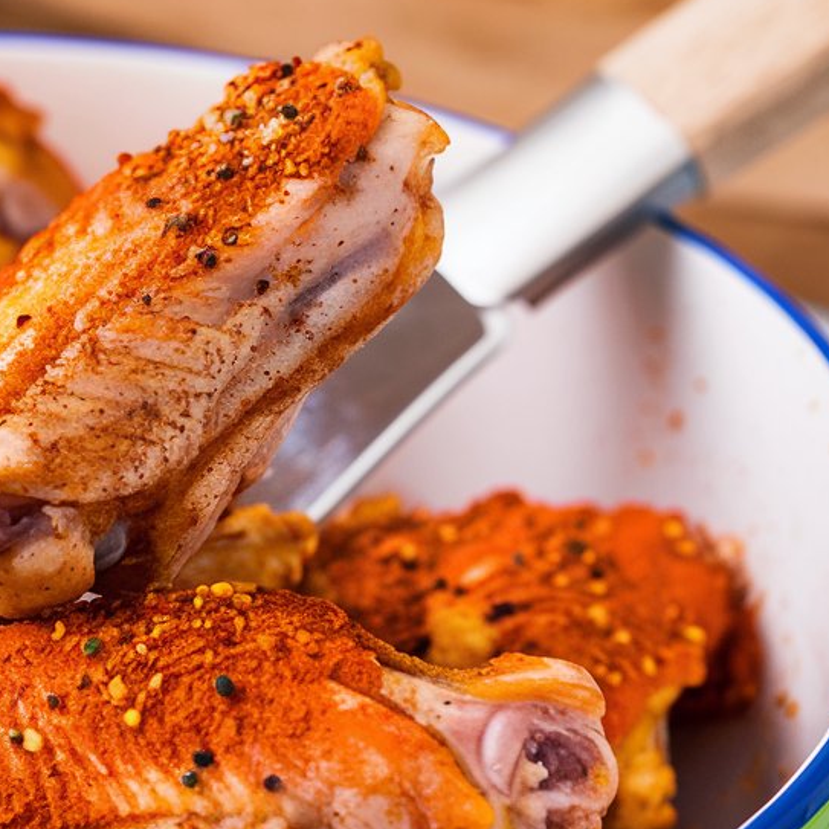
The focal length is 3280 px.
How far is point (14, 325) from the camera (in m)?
0.372
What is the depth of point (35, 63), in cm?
50.8
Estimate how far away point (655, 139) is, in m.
0.462
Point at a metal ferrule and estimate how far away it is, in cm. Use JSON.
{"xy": [564, 196], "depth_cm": 45.8}
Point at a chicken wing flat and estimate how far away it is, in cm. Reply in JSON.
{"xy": [209, 779], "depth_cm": 34.7}
